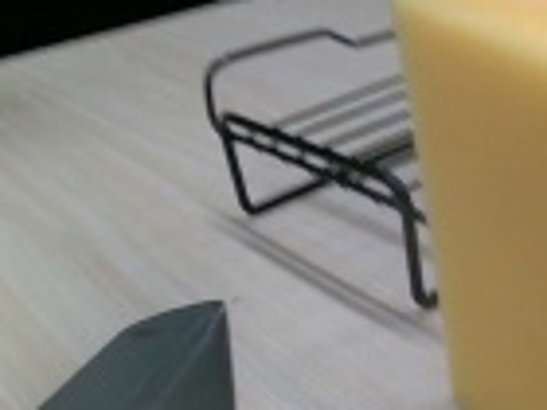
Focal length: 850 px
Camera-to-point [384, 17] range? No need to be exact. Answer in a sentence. Looking through the camera, point [384, 17] is about 593 millimetres away.
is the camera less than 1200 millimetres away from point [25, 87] Yes
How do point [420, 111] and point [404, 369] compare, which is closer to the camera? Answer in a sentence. In the depth comparison of point [420, 111] and point [404, 369], the closer one is point [420, 111].
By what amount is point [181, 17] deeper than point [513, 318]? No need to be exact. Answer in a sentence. The front-to-back separation from point [513, 318] back to point [181, 17] is 510 millimetres.
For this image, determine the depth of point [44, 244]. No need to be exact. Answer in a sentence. Point [44, 244] appears at a camera distance of 360 millimetres.
